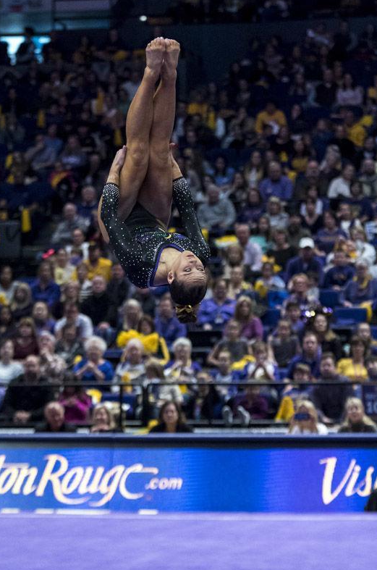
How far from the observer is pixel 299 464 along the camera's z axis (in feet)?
26.3

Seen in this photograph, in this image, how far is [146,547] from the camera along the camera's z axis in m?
4.81

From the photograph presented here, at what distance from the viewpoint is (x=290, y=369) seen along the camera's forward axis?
9.13 meters

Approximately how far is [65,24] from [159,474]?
36.7 feet

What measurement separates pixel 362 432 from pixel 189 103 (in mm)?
7477

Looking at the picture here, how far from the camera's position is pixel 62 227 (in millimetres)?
12377

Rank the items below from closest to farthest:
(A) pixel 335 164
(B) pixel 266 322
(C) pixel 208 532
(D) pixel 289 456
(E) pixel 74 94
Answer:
(C) pixel 208 532, (D) pixel 289 456, (B) pixel 266 322, (A) pixel 335 164, (E) pixel 74 94

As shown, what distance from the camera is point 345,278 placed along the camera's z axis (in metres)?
10.5

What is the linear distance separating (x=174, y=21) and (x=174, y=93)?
1095 cm

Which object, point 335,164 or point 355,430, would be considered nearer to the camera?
point 355,430

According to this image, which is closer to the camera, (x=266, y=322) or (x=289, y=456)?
(x=289, y=456)

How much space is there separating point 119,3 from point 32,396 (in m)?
9.95

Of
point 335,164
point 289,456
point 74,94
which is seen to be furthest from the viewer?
point 74,94

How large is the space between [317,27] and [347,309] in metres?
6.35

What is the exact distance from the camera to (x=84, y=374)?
949 cm

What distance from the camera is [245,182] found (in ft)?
40.6

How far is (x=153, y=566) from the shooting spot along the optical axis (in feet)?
14.5

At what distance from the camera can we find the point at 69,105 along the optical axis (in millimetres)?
15111

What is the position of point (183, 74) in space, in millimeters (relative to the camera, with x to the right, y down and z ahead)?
(-78, -3220, 15562)

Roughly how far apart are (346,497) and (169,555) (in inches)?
140

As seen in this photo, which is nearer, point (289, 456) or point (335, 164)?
point (289, 456)

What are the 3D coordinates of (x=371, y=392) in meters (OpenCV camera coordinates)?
(1.47, 0.86, 8.25)

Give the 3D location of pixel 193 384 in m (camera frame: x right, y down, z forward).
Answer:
(0.04, 0.79, 8.21)
